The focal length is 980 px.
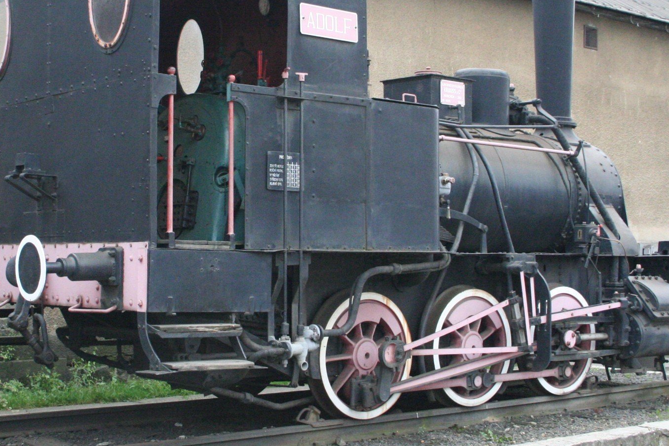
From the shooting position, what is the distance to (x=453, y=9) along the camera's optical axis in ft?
43.3

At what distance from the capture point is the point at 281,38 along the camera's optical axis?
23.3 ft

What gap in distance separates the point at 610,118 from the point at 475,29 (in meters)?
3.22

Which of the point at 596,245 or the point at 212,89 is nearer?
the point at 212,89

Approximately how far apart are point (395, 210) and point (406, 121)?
2.04 ft

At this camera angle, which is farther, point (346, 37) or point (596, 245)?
point (596, 245)

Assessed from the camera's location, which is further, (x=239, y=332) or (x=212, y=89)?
(x=212, y=89)

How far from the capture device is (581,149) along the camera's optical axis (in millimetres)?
9208

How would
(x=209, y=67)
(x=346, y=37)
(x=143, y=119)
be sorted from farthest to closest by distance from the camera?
(x=209, y=67) > (x=346, y=37) > (x=143, y=119)

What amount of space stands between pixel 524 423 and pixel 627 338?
6.01 ft

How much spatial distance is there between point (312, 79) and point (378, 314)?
178 cm

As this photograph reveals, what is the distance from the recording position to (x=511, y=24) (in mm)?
14054

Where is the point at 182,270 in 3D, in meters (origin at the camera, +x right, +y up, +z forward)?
(-0.84, -0.26, 5.38)

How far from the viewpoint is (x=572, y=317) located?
27.8 ft

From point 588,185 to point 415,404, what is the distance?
2.69 meters

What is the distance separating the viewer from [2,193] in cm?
666

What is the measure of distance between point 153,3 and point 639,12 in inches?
487

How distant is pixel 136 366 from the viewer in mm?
5875

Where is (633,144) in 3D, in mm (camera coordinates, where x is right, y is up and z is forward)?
(4753, 1267, 15878)

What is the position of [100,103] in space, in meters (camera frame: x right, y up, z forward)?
(-1.38, 0.71, 5.69)

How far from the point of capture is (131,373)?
5.93 m

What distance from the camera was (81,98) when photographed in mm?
5850

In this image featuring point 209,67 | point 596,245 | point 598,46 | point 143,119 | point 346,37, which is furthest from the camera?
point 598,46
